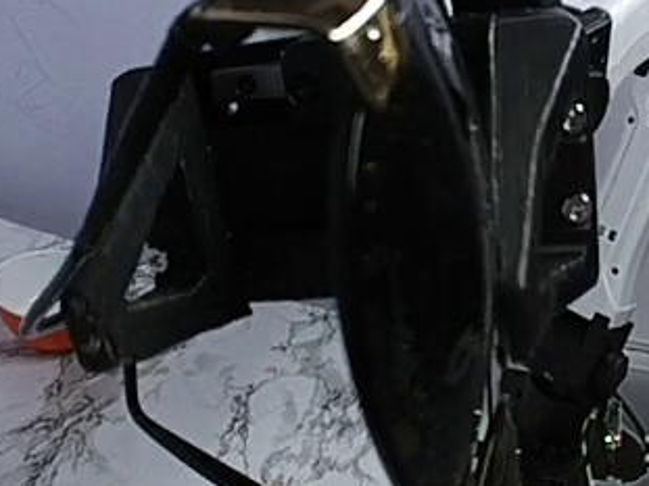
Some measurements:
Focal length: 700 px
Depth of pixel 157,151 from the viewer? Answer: 14.7 cm
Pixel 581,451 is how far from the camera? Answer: 56.4 cm
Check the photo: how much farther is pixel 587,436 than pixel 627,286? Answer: 9.1 cm
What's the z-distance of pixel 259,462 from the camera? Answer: 52.9 cm
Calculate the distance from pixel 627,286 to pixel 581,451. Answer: 16.5 cm
